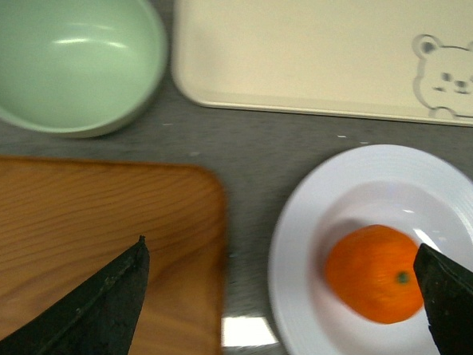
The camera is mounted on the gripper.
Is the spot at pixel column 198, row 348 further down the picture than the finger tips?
Yes.

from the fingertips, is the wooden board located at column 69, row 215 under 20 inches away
Yes.

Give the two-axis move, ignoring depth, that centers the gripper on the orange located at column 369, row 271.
2.8 inches to the right, 3.3 inches down.

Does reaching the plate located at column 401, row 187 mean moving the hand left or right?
Right.

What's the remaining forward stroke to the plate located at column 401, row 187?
Around 6.6 inches.

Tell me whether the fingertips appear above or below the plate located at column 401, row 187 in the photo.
Below.

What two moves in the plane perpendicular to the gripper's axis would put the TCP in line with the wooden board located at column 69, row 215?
5.8 inches to the left, 2.7 inches down.

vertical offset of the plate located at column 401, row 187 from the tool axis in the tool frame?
2.6 inches down.

